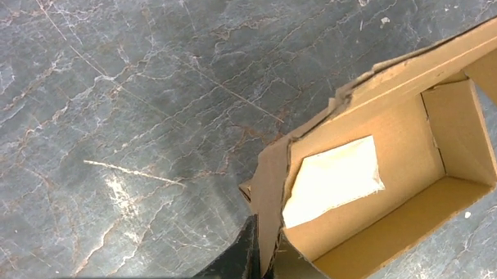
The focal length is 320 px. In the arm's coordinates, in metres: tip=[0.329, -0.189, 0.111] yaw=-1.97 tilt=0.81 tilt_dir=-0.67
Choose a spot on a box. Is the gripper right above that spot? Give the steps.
Box: pixel (417, 104)
Where the gripper would land: (228, 195)
Offset right in the image ≈ 0.165 m
Offset up in the image ≈ 0.073 m
Image right, in the arm's axes = (cos(yaw), sin(yaw)) = (cos(-1.97), sin(-1.97)) = (-0.389, -0.921)
Image up, in the arm's axes = (-sin(yaw), cos(yaw)) = (0.921, -0.389)
Move = offset right × image right + offset up × image up = 0.165 × (-0.389, -0.921) + 0.073 × (0.921, -0.389) = (0.003, -0.180) m
New position = tip + move = (0.329, -0.189) + (0.003, -0.180) = (0.332, -0.369) m
Distance to move = √(0.003² + (-0.180)²) = 0.180 m
Lined up (within 0.02 m)? 0.180 ≥ 0.02, so no
